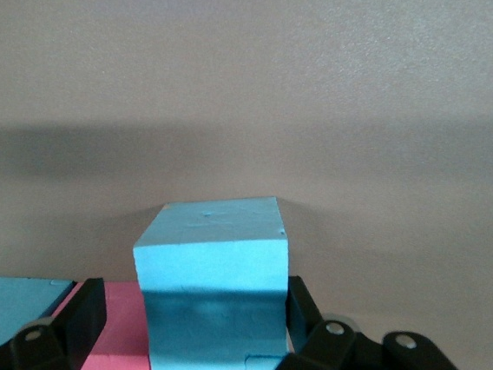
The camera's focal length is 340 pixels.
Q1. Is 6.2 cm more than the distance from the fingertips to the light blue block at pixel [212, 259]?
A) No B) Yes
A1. B) Yes

